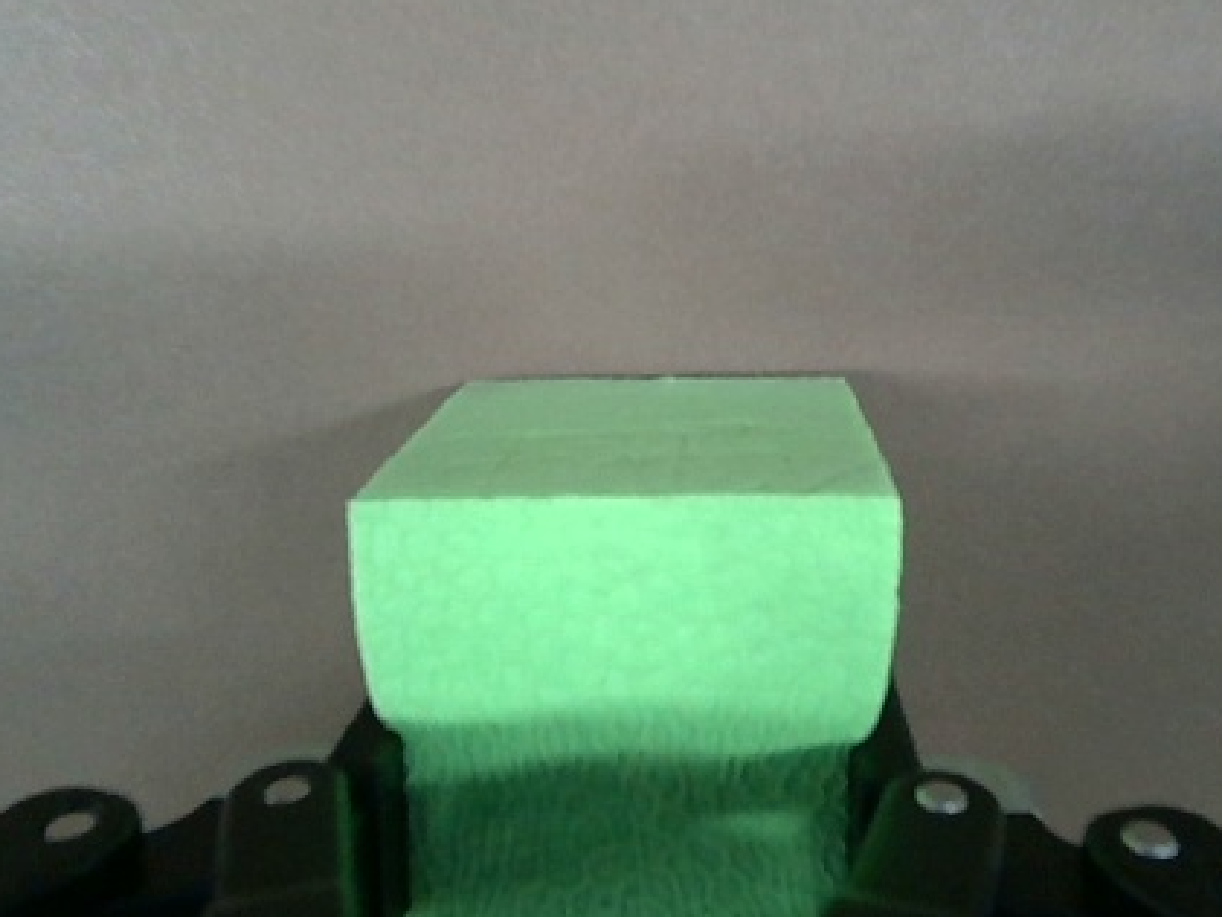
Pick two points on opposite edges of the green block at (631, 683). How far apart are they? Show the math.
True size ≈ 5.7 cm
Opposite edges: (367, 683), (886, 683)
Size in pixels = 886 - 367 = 519 px
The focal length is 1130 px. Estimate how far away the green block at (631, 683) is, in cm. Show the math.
Depth = focal length * true size / size in pixels = 1130 * 5.7 / 519 = 12.4 cm
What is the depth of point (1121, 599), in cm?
19.7
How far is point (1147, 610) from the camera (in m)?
0.198
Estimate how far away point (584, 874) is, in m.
0.123
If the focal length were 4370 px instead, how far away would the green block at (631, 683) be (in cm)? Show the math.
Depth = focal length * true size / size in pixels = 4370 * 5.7 / 519 = 48.0 cm
